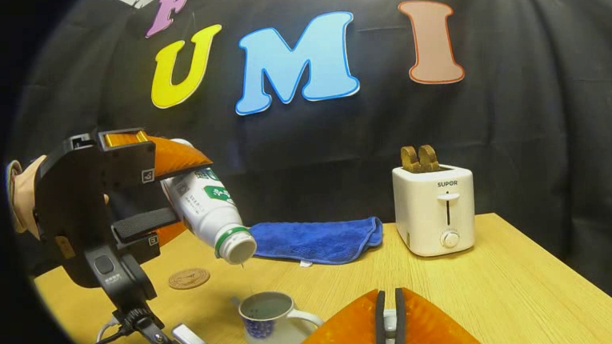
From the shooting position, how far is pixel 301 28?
648mm

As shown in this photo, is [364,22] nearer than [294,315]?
No

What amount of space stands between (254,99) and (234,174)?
249 millimetres

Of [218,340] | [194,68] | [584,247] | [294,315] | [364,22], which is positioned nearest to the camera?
[294,315]

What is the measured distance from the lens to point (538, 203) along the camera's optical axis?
417 millimetres

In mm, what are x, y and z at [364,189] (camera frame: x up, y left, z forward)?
(-51, -152, 651)

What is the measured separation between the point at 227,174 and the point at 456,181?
62.7 centimetres

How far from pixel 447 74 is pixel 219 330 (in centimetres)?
78.4

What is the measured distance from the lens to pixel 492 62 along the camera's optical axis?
19.70 inches

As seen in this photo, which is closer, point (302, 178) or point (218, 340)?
point (218, 340)

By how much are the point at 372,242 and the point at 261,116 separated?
0.482 metres

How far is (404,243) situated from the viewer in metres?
0.486

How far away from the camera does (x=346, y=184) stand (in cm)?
66.2

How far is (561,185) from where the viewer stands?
35.7cm

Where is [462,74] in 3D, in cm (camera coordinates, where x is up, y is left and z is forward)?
(31.0, -39.8, 54.3)

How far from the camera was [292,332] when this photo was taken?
202mm

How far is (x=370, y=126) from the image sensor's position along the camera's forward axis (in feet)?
2.055
